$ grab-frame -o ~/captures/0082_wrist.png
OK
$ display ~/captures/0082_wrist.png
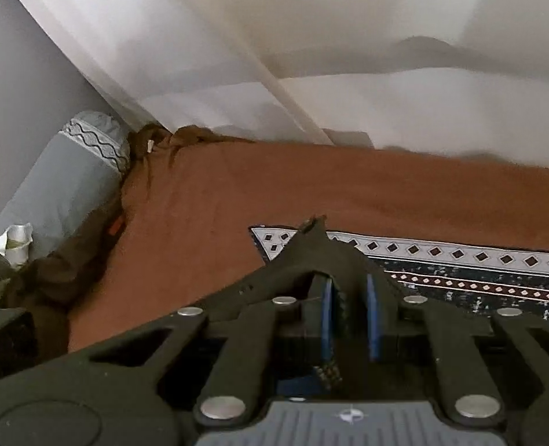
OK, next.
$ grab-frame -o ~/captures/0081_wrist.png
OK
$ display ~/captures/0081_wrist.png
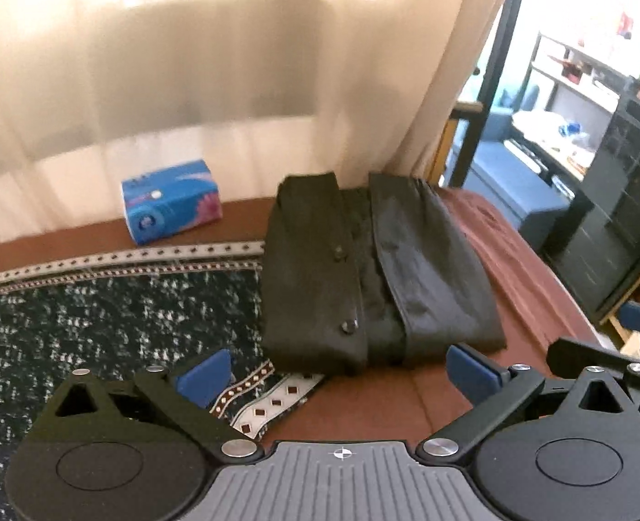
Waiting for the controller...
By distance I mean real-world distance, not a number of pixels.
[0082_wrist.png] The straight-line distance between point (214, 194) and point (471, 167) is 14.6 in.
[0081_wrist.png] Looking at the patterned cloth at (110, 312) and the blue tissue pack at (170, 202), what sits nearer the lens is the patterned cloth.
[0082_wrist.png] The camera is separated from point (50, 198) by 29.4 in.
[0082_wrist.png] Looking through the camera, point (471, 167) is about 15.7 in away.
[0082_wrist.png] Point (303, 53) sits 16.4 in from the camera.
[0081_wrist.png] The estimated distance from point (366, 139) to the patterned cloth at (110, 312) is 16.2 in.
